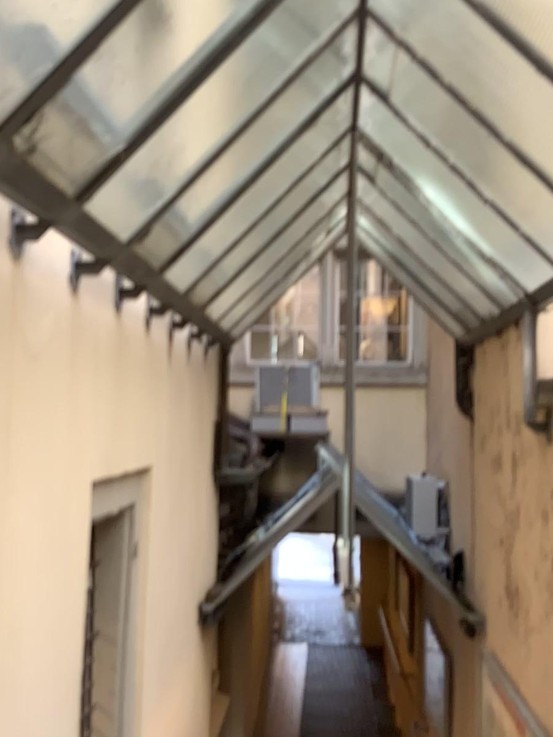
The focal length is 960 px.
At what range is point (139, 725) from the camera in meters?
4.61

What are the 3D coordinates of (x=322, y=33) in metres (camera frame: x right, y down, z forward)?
(0.15, -1.05, 3.06)

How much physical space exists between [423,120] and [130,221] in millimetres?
1033

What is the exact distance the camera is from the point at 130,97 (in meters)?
2.29

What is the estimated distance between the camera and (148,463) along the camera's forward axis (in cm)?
446

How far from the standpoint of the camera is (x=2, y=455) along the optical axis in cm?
253

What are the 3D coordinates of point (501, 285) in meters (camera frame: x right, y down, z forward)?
(0.97, -0.36, 4.22)

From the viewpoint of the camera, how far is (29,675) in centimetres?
277

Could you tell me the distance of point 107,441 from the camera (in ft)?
12.2

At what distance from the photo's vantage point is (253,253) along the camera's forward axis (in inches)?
174

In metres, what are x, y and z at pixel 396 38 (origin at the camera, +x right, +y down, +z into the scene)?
(0.37, -1.03, 3.04)

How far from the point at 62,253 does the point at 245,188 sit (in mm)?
988

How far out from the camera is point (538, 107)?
97.3 inches

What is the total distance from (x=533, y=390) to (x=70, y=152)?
2.56 metres

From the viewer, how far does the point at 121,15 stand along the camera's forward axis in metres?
1.95
